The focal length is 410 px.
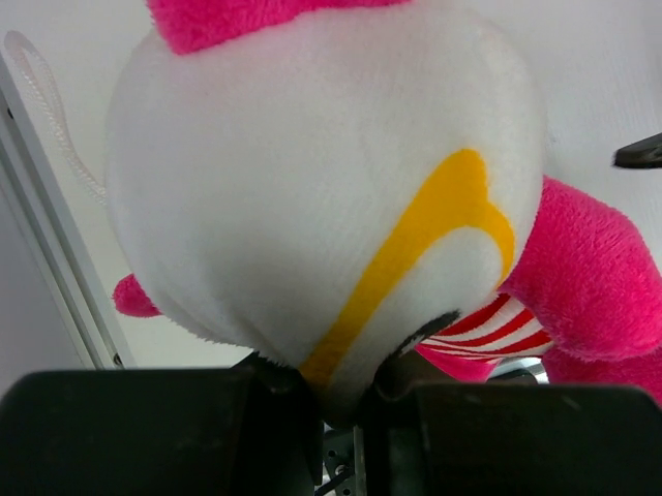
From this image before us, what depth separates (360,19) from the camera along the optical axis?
0.059 metres

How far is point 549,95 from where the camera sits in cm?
32.3

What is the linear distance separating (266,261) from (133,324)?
0.334 m

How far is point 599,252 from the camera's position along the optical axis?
0.271 feet

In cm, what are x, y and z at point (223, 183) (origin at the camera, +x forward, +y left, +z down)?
(6.1, 1.7, -1.0)

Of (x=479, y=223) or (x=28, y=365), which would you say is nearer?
(x=479, y=223)

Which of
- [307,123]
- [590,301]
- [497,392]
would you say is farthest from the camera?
[590,301]

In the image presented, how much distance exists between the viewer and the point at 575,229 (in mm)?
85

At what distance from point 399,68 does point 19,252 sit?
41.8 centimetres

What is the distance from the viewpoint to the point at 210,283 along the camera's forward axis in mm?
67

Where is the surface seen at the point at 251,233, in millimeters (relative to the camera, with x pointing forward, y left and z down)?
(62, 13, -2)

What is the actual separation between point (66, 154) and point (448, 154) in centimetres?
36.0

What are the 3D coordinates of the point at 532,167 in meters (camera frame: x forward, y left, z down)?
(0.068, -0.033, -0.014)

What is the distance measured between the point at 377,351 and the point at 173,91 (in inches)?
2.09

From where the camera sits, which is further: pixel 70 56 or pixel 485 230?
pixel 70 56

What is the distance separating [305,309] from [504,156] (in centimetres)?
4.0

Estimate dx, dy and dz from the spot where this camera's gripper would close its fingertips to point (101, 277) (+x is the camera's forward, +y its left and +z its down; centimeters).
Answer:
(19.2, 20.0, 0.5)

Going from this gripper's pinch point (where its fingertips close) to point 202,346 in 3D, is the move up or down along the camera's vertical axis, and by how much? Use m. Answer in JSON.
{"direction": "down", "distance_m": 0.066}

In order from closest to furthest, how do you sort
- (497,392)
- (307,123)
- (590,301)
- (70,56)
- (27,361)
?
1. (497,392)
2. (307,123)
3. (590,301)
4. (70,56)
5. (27,361)

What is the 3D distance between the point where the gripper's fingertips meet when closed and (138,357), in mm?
277

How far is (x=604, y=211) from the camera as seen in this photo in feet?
0.289

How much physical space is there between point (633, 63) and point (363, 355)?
1.251ft

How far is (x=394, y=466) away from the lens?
29mm

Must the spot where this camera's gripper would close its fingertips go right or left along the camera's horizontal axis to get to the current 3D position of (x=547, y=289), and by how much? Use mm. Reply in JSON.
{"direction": "right", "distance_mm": 45}

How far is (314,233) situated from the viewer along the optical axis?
60mm

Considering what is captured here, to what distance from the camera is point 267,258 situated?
63 millimetres

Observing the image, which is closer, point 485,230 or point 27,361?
point 485,230
